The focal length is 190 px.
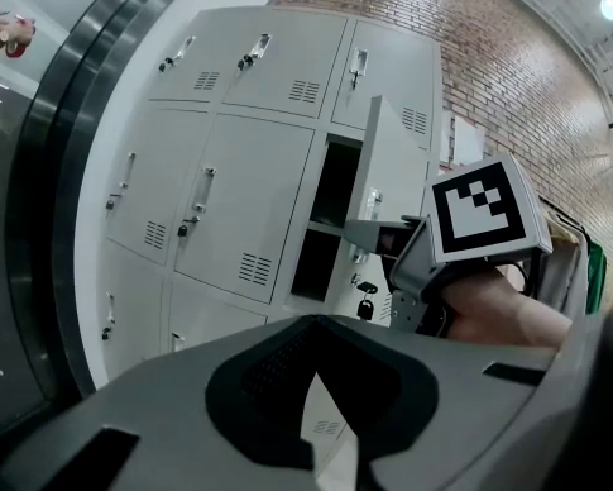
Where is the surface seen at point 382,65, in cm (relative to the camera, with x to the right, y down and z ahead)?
(20.6, -48.9, 35.9)

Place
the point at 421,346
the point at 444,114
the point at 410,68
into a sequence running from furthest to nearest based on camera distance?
1. the point at 444,114
2. the point at 410,68
3. the point at 421,346

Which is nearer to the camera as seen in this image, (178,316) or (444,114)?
(178,316)

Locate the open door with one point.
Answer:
[372,171]

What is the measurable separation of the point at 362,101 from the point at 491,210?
443 mm

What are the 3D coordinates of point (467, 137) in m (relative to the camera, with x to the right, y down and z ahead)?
(0.891, -0.573, 0.742)

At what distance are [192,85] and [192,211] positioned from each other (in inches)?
14.70

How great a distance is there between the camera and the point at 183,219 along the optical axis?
422mm

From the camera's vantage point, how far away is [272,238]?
419 millimetres

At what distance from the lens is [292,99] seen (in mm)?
383

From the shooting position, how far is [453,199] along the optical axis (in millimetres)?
105

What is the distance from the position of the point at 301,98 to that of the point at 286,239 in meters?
0.35

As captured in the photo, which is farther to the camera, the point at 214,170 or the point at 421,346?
the point at 214,170

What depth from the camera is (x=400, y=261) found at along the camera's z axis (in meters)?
0.13

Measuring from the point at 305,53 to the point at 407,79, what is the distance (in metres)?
0.29

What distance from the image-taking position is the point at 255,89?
1.256ft

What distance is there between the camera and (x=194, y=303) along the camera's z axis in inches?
17.50

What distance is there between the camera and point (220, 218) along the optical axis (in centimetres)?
41.9
